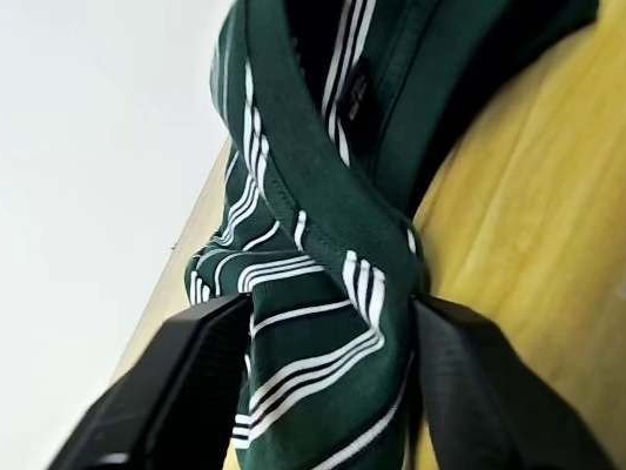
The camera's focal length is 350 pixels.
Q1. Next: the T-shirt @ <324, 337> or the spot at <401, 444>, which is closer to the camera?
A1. The spot at <401, 444>.

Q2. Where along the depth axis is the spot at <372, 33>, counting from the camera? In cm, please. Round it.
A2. 13 cm.

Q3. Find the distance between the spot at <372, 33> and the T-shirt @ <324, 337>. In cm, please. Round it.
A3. 11 cm.

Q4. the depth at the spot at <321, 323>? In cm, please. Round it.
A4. 11 cm.

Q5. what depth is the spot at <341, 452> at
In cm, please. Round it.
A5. 9 cm.

